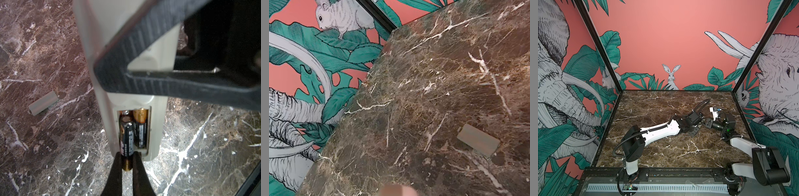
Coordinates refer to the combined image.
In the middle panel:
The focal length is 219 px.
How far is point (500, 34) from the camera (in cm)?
36.5
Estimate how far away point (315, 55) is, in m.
0.782
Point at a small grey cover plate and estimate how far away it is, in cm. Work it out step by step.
Location: (478, 140)
Endpoints: (462, 129), (495, 150)
Size in the image = √((495 − 462)² + (150 − 129)²) = 39 px
Physical size ≈ 5.1 cm
Depth = focal length × physical size ÷ size in the image = 219 × 5.1 ÷ 39 = 28.6 cm
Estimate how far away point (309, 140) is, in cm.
80.7
